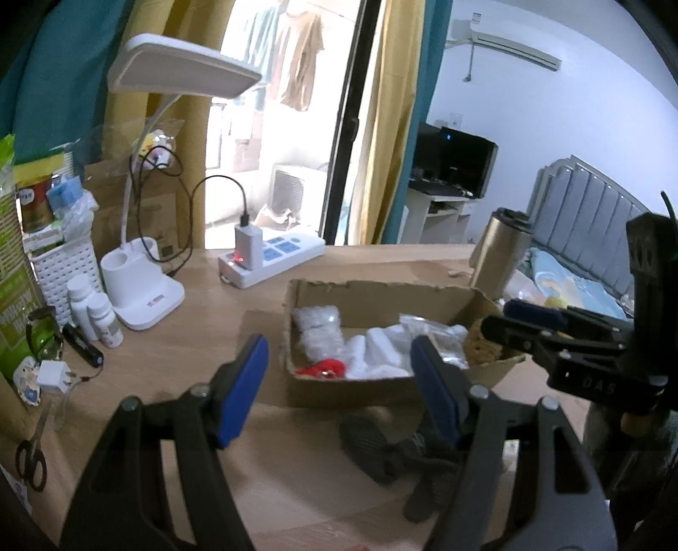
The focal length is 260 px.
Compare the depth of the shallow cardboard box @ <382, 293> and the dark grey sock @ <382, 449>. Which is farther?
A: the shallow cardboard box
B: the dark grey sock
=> A
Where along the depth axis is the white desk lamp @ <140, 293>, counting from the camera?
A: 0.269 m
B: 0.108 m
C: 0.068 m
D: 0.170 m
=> A
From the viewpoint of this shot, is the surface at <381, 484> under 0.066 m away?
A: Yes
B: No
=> B
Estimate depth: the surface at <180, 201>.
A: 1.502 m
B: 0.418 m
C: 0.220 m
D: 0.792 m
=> B
